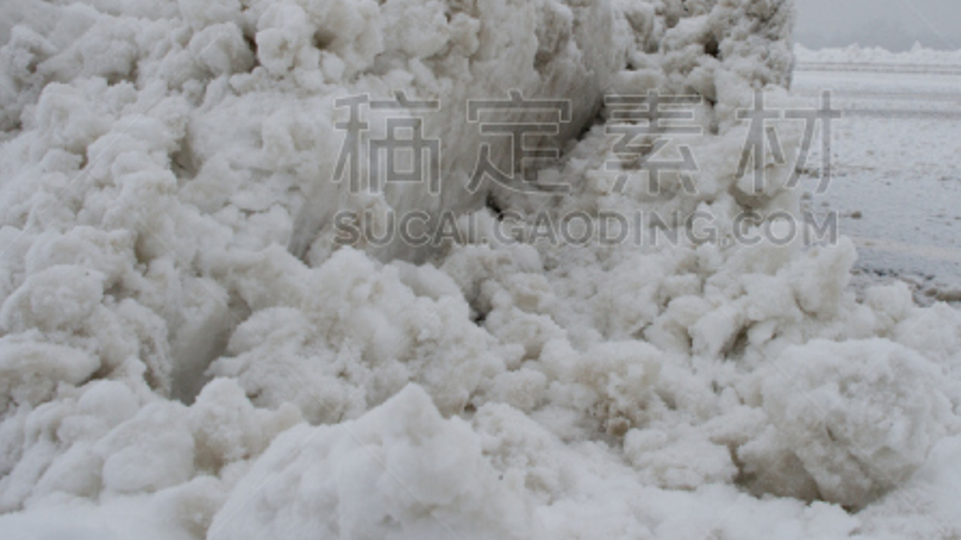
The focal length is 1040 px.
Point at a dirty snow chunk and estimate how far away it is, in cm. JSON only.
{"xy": [845, 420], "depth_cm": 146.0}
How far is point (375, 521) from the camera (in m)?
1.03
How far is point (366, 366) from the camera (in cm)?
159.2
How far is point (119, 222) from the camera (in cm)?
147.4
